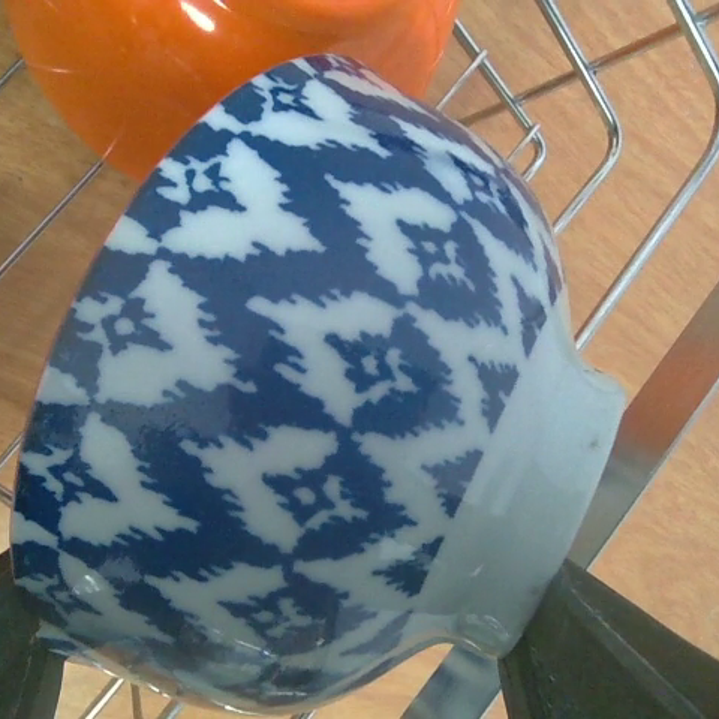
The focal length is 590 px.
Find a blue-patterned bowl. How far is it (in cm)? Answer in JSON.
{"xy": [321, 433], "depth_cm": 6.0}
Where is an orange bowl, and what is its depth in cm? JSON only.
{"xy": [131, 71], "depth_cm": 12.0}
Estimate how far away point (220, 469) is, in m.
0.060
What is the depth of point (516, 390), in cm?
6.9
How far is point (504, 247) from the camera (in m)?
0.070
